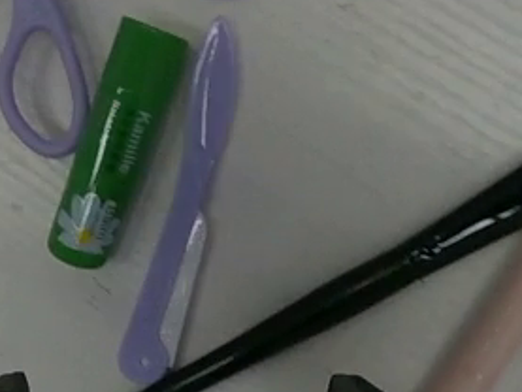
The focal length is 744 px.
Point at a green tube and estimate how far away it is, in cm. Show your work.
Position in the image: (119, 142)
Endpoints: (71, 265), (159, 30)
Size in the image = sqrt((159 - 71)^2 + (265 - 30)^2) = 251 px
True size: about 6.7 cm
Depth = focal length * true size / size in the image = 744 * 6.7 / 251 = 19.9 cm
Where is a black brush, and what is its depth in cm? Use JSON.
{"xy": [400, 276], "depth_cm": 19.7}
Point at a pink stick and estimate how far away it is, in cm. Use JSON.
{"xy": [476, 359], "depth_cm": 20.2}
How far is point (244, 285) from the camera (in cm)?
21.6
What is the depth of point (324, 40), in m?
0.20
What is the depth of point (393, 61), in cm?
19.5
